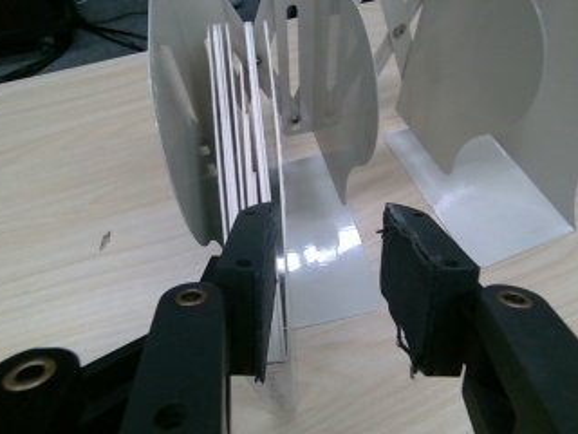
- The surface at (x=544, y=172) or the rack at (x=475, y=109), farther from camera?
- the surface at (x=544, y=172)
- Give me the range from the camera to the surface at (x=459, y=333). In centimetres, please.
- 7.8 centimetres
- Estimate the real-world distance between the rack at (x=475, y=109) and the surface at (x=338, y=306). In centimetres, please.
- 14.9 centimetres
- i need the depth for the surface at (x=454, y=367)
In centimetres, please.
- 8.0 centimetres
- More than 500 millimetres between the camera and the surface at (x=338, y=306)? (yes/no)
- no
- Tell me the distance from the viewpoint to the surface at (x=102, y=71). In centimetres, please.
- 39.7 centimetres
